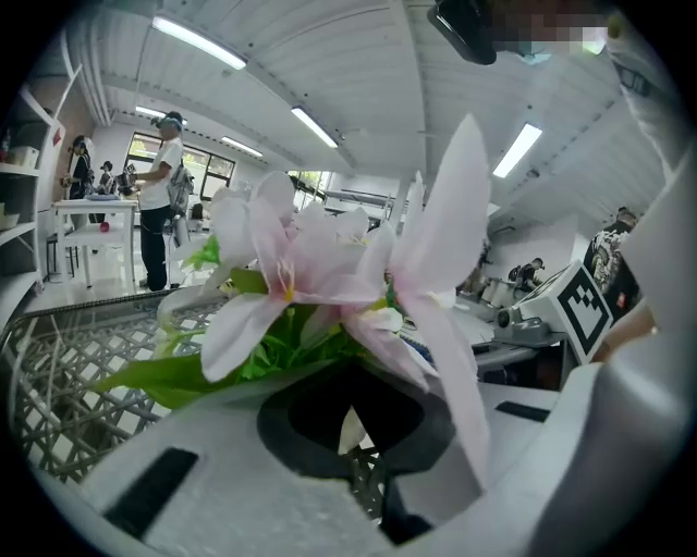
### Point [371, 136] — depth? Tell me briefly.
The camera is separated from point [371, 136] by 2.53 metres.

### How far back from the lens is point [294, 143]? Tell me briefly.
The estimated depth of point [294, 143] from the camera is 3.30 metres.

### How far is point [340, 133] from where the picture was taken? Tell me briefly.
The estimated depth of point [340, 133] from the camera is 2.64 metres.

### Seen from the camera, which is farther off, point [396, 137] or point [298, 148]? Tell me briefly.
Between point [396, 137] and point [298, 148], the greater distance from the camera belongs to point [298, 148].

